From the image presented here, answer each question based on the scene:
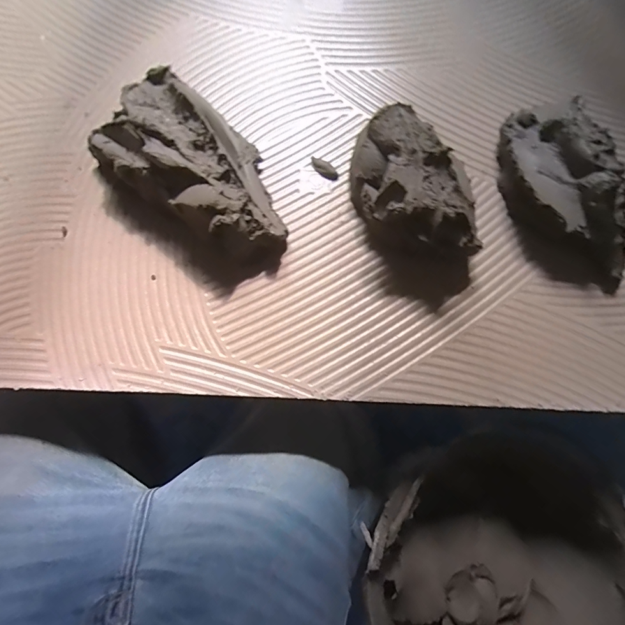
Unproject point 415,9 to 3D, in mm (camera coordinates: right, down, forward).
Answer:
(118, -346, 424)

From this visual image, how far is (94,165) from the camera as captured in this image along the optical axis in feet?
1.242

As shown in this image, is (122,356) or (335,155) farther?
(335,155)

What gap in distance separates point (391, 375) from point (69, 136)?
1.370 feet

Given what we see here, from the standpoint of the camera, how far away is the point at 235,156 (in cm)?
36.2

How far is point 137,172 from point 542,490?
0.566 meters

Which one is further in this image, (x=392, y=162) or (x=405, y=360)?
(x=405, y=360)

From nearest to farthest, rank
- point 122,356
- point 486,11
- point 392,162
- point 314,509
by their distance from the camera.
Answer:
point 392,162 < point 122,356 < point 314,509 < point 486,11

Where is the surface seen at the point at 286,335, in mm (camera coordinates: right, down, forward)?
(-25, 22, 352)

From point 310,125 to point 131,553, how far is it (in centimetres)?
45.9

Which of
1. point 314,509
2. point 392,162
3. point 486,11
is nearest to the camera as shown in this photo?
point 392,162

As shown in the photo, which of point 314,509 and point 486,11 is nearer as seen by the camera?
point 314,509

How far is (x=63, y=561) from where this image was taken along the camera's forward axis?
0.340 metres

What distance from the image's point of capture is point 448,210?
29.3 cm

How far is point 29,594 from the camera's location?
0.330 m

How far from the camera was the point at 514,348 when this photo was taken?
0.352 metres

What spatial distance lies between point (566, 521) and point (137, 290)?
0.554 meters

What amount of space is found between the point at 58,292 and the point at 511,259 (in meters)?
0.440

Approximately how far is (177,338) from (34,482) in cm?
20.4

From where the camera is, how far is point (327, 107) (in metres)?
0.399

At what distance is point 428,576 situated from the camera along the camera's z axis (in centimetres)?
44.2

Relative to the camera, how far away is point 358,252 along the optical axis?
1.208 feet

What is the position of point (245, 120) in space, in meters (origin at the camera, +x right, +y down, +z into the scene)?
(-0.071, -0.203, 0.392)
